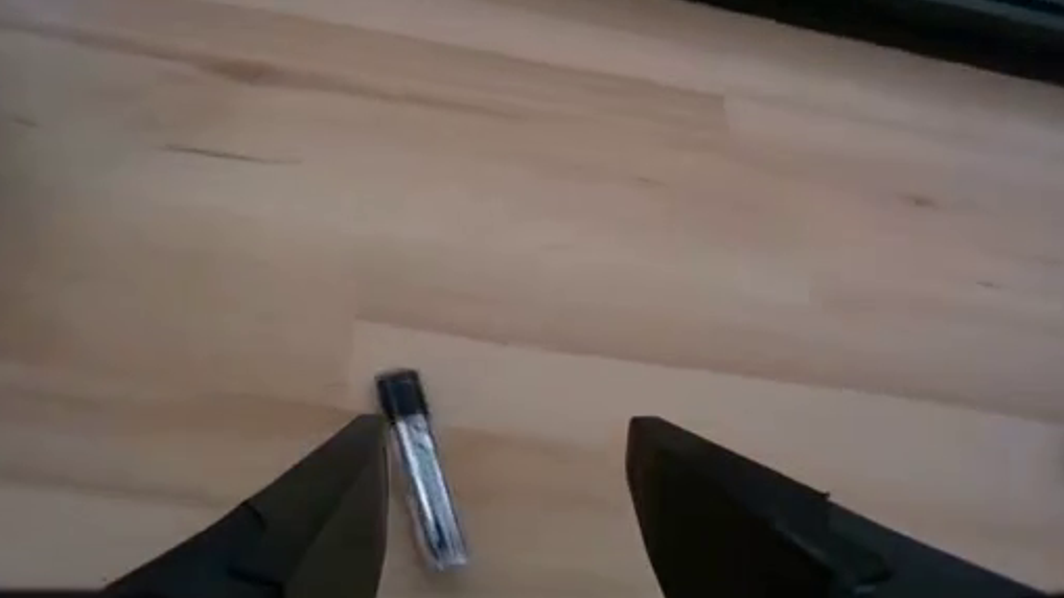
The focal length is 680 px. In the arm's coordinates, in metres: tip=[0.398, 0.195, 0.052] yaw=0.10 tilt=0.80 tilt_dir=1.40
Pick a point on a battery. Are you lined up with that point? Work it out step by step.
Battery: at (419, 467)
Going straight down, the gripper lands at: (441, 492)
Error right in the image ≈ -0.005 m
Error up in the image ≈ 0.006 m
Image right, in the arm's axes = (cos(yaw), sin(yaw)) = (cos(0.10), sin(0.10)) = (0.995, 0.100)
Image up, in the arm's axes = (-sin(yaw), cos(yaw)) = (-0.100, 0.995)
Move = error right · image right + error up · image up = -0.005 · (0.995, 0.100) + 0.006 · (-0.100, 0.995) = (-0.006, 0.005) m
Target = tip + move = (0.398, 0.195) + (-0.006, 0.005) = (0.392, 0.200) m
Length of the move = √((-0.006)² + 0.005²) = 0.008 m
Lined up (within 0.02 m)? 0.008 < 0.02, so yes
